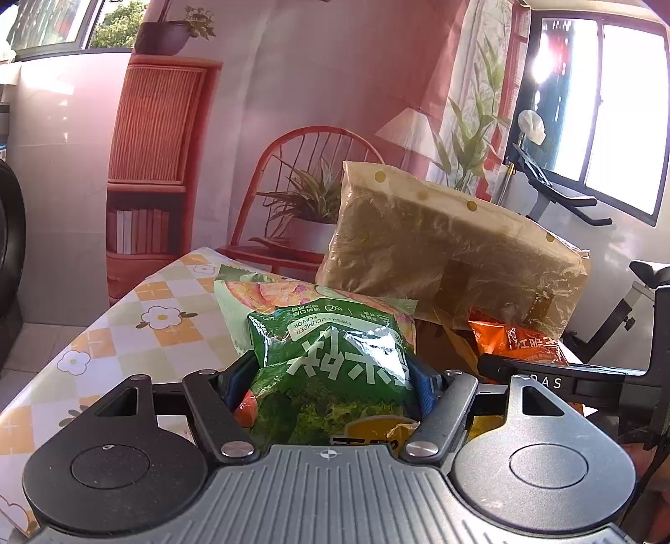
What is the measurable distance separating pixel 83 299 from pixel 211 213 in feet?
2.273

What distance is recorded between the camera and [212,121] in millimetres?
571

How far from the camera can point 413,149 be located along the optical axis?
82.9cm

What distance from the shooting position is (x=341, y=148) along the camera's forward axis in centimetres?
74.0

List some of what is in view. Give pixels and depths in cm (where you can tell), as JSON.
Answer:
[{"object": "box", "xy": [452, 247], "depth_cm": 27.7}, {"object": "orange bag", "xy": [519, 343], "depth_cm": 22.9}, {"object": "green cucumber-flavour snack bag", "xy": [335, 356], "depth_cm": 11.5}, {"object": "dark tyre", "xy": [11, 243]}]

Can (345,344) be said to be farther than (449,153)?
No

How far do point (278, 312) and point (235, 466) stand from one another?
90mm

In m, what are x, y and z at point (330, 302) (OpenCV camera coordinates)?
(0.001, 0.009, 0.145)

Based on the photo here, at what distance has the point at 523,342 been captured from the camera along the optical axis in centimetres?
23.0

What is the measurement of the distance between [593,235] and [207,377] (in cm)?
159.8

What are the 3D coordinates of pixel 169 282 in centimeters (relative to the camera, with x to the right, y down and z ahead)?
(-25.3, -0.1, 45.3)

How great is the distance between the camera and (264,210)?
734mm

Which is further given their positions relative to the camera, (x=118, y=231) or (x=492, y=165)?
(x=492, y=165)

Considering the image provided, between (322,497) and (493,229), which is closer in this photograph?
(322,497)

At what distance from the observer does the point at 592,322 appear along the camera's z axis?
100.2 cm

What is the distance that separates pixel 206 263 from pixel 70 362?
1.114ft

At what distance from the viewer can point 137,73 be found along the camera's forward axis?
17.47 inches

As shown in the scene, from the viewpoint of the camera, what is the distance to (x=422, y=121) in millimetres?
795
